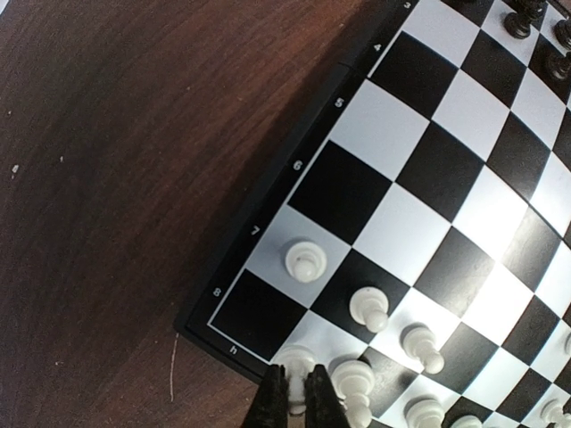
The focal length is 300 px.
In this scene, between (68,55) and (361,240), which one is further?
(68,55)

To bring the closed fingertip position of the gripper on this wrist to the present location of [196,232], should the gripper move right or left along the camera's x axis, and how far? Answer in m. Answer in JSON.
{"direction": "left", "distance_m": 0.048}

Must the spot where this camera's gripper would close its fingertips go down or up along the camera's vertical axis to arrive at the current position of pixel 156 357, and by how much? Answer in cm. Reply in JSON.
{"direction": "down", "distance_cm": 2.3}

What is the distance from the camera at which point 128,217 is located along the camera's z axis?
14.3 cm

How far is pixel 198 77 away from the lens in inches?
5.35

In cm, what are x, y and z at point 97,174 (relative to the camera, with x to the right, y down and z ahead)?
(-11.0, -2.7, 14.3)

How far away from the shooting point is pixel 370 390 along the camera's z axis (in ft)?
0.38

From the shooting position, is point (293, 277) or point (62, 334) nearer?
point (293, 277)

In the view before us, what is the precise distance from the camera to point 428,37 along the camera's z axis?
0.365 ft

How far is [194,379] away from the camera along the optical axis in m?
0.15

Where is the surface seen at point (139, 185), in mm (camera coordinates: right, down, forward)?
(-80, -19, 141)

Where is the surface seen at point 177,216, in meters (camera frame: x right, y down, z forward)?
(-0.057, -0.003, 0.141)

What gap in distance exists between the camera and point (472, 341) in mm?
118

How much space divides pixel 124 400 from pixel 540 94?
0.30 m

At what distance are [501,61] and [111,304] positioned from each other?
0.806 feet

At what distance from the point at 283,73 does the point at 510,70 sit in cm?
11.5

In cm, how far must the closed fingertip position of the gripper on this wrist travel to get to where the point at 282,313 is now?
3.4

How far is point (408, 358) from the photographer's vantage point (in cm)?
12.1

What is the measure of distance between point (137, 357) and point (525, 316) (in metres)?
0.21

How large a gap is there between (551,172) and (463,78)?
65 mm

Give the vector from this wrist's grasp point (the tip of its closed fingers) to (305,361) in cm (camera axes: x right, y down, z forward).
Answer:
(0.3, -0.6, 0.1)

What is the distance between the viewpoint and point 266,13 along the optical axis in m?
0.13

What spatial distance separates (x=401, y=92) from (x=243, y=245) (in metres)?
0.09

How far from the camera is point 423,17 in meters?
0.11

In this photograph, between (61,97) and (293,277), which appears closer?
(293,277)
